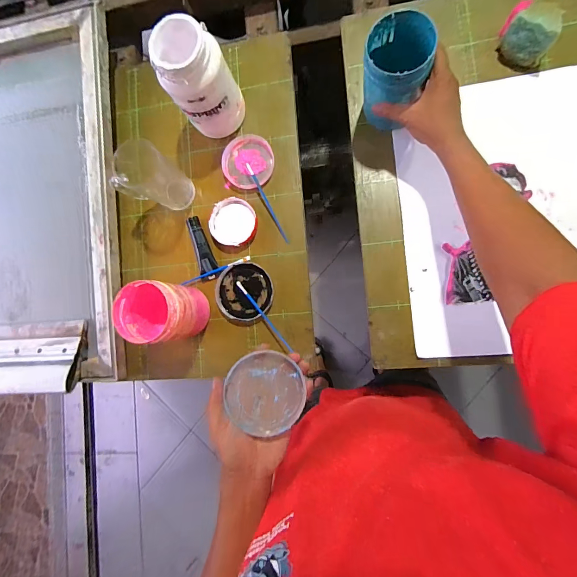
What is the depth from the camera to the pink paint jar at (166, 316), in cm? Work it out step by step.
Edge pixels: (111, 312), (210, 312)
Real span parallel to the image plane ≈ 15.5 cm
Span in pixels = 210 - 111 = 99 px
Focal length ≈ 330 px
Distance from the camera = focal length * real span / span in pixels = 330 * 15.5 / 99 = 51.7 cm
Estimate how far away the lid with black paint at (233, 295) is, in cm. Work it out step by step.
Edge pixels: (245, 261), (246, 323)
Real span parallel to the image plane ≈ 10.6 cm
Span in pixels = sqrt((246 - 245)^2 + (323 - 261)^2) = 62 px
Distance from the camera = focal length * real span / span in pixels = 330 * 10.6 / 62 = 56.4 cm
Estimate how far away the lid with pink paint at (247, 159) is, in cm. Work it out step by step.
Edge pixels: (247, 134), (247, 191)
Real span parallel to the image plane ≈ 9.9 cm
Span in pixels = 191 - 134 = 57 px
Distance from the camera = focal length * real span / span in pixels = 330 * 9.9 / 57 = 57.3 cm
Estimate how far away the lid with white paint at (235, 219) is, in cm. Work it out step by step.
Edge pixels: (232, 196), (232, 248)
Real span parallel to the image plane ≈ 8.8 cm
Span in pixels = 248 - 196 = 52 px
Distance from the camera = focal length * real span / span in pixels = 330 * 8.8 / 52 = 55.8 cm
